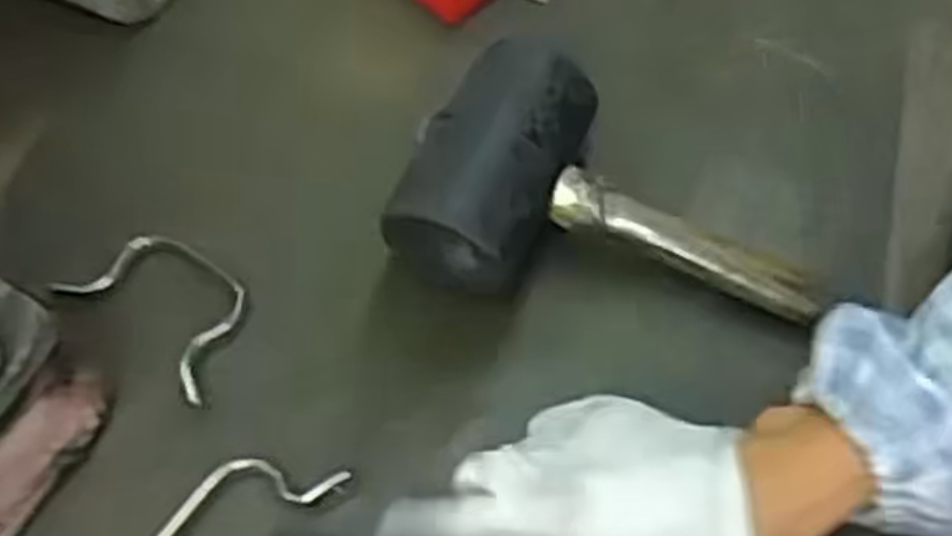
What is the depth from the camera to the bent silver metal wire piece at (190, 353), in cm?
51.2
